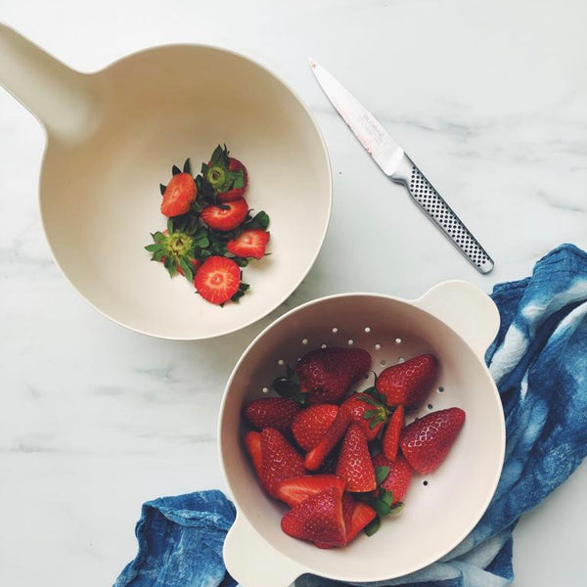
[request] How far off is the white colander located at <428, 495> from the cut strawberry half located at <306, 487>?
1) 20cm 2) 9cm
[reply] 2) 9cm
[request] What is the length of the cut strawberry half located at <306, 487> at its widest or tallest, whichever is longer?
1) 5cm 2) 3cm
[reply] 1) 5cm
[request] Does the whole strawberry located at <331, 372> measure wider than 5.6cm across?
1) Yes 2) No
[reply] 2) No
[request] What's the biggest dimension of the paring knife located at <400, 168>?
1) 36cm 2) 112cm 3) 21cm 4) 64cm
[reply] 3) 21cm
[request] The white colander located at <428, 495> less wide than 40cm?
1) Yes 2) No
[reply] 1) Yes
[request] Would a 10cm slot accommodate the bowl rim located at <310, 260> widthwise?
1) Yes 2) No
[reply] 2) No
[request] real length of the knife handle located at <441, 213>?
1) 6cm 2) 20cm 3) 11cm
[reply] 3) 11cm
